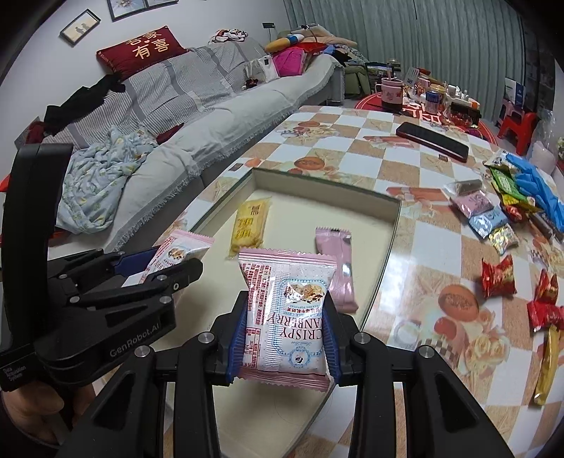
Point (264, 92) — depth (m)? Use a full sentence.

Seen from the camera, point (264, 92) lies at a depth of 1.192 meters.

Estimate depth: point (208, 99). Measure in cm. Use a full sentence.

Along the camera's viewing axis, point (208, 99) is 129.3 centimeters out.

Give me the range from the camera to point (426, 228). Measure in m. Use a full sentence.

Point (426, 228) is at a depth of 0.219 meters.

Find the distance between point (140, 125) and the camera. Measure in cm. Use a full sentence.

In camera coordinates, point (140, 125) has a depth of 100.6 centimeters.

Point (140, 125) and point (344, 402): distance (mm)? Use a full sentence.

Point (344, 402) lies at a distance from point (140, 125) of about 1555 millimeters.

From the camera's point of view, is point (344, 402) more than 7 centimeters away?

Yes

